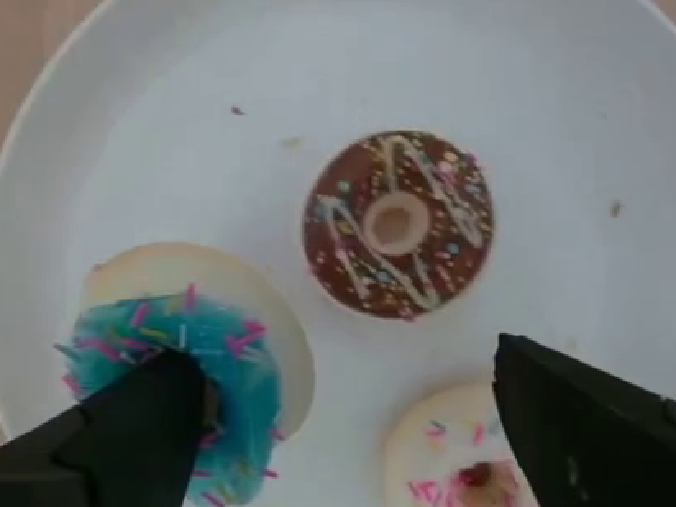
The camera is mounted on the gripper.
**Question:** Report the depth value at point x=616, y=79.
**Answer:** 13.4 cm

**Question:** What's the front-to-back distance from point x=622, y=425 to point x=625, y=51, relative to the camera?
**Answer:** 5.8 cm

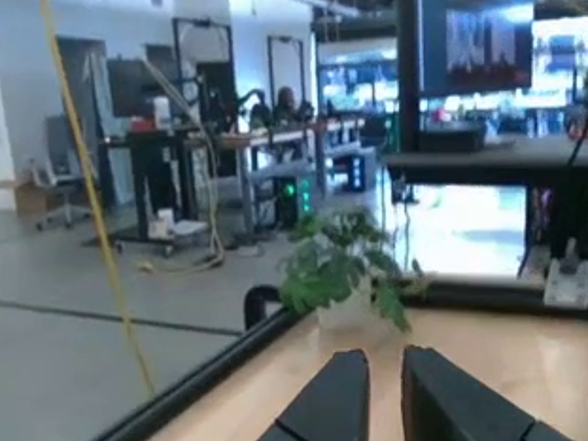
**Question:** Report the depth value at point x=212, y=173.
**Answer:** 458.4 cm

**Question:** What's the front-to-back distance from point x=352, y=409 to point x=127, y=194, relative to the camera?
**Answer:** 507.5 cm

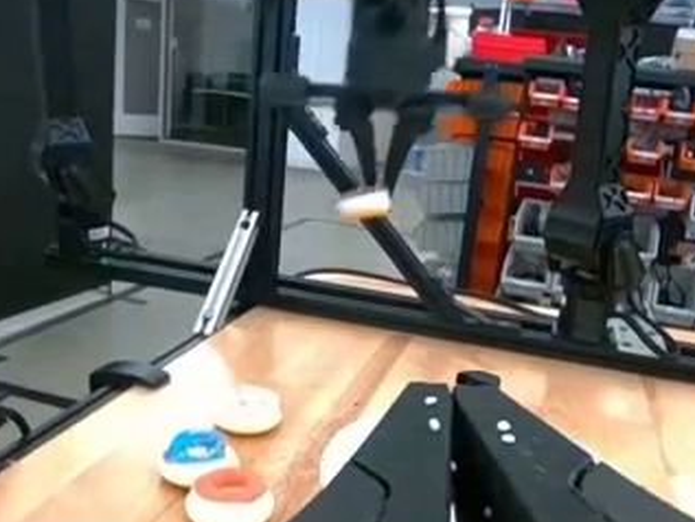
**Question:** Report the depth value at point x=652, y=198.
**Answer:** 206.2 cm

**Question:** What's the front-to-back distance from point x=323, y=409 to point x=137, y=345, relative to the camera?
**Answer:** 231.6 cm

